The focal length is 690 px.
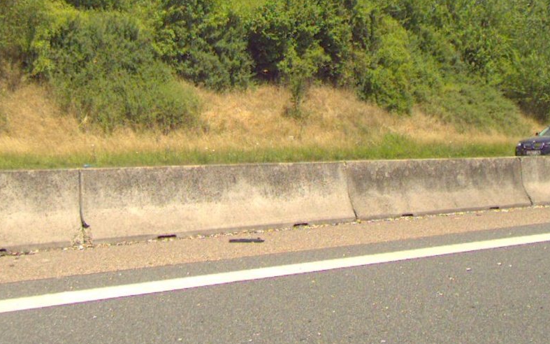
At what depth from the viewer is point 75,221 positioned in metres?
7.38

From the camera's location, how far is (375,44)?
4623cm

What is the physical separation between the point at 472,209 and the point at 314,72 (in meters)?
32.8

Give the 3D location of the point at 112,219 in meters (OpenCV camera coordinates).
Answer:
(-1.82, 0.52, 7.63)

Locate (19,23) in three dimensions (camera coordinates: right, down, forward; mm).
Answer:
(-11642, -6446, 29748)

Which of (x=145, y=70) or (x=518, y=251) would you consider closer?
(x=518, y=251)

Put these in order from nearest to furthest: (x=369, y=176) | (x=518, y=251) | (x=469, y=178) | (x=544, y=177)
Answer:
(x=518, y=251)
(x=369, y=176)
(x=469, y=178)
(x=544, y=177)

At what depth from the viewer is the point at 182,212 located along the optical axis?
8251 mm

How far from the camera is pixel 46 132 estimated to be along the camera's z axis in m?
27.9

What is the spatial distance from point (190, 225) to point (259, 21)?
31962 millimetres

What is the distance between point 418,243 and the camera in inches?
312

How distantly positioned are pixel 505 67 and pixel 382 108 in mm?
15909

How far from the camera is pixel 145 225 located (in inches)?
309

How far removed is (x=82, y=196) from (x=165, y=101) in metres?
25.1

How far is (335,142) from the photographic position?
110 ft

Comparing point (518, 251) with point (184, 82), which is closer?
point (518, 251)

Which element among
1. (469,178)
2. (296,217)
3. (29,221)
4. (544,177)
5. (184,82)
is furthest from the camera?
(184,82)

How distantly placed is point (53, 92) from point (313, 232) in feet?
77.0

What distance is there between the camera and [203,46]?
37.6 m

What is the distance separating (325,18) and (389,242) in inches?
1410

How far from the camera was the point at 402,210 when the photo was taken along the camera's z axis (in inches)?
408

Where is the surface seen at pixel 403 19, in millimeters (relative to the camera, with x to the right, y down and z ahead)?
(9162, -10633, 50811)

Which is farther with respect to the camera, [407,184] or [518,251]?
[407,184]
